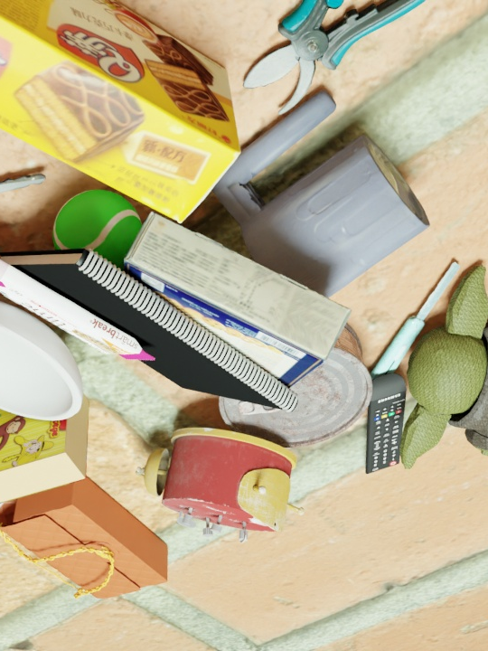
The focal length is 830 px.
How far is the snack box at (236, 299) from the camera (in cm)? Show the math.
Edge pixels: (128, 250), (329, 354)
Actual size across the line of sight: about 16.1 cm
Size in the image = sqrt((329 - 128)^2 + (354 - 250)^2) = 226 px
Distance from the camera = focal length * actual size / size in the image = 830 * 16.1 / 226 = 59.1 cm
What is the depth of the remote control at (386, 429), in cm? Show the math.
Edge pixels: (389, 372), (381, 469)
Actual size across the line of sight: about 9.1 cm
Size in the image = sqrt((389 - 381)^2 + (469 - 372)^2) = 97 px
Distance from the camera = focal length * actual size / size in the image = 830 * 9.1 / 97 = 77.9 cm
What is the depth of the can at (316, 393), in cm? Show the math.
Edge pixels: (224, 422), (360, 343)
Actual size across the line of sight: about 13.7 cm
Size in the image = sqrt((360 - 224)^2 + (422 - 343)^2) = 157 px
Distance from the camera = focal length * actual size / size in the image = 830 * 13.7 / 157 = 72.4 cm
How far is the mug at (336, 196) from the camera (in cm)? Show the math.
Edge pixels: (261, 133), (364, 272)
Actual size across the line of sight: about 12.2 cm
Size in the image = sqrt((364 - 261)^2 + (272 - 133)^2) = 173 px
Distance from the camera = focal length * actual size / size in the image = 830 * 12.2 / 173 = 58.5 cm
